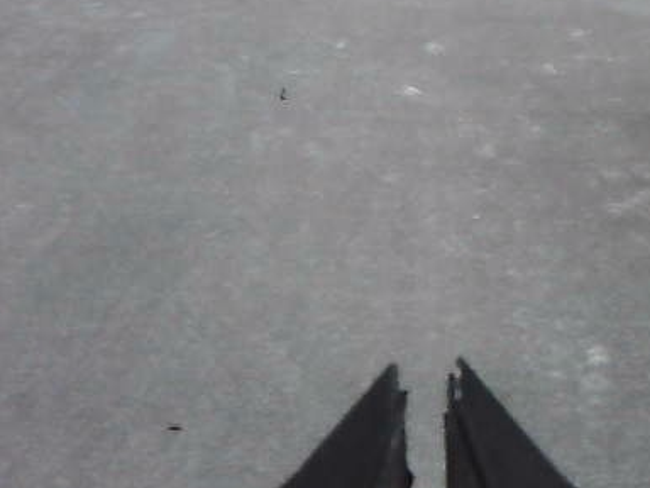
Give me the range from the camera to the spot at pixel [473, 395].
approximately 11.3 cm
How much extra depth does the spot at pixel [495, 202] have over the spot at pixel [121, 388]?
approximately 9.0 cm
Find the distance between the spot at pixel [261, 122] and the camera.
approximately 43.4 cm
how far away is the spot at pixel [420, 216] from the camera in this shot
approximately 35.9 cm
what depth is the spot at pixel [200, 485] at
approximately 24.4 cm
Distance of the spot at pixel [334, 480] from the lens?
approximately 9.1 cm
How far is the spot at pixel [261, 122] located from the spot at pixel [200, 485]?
approximately 23.6 cm
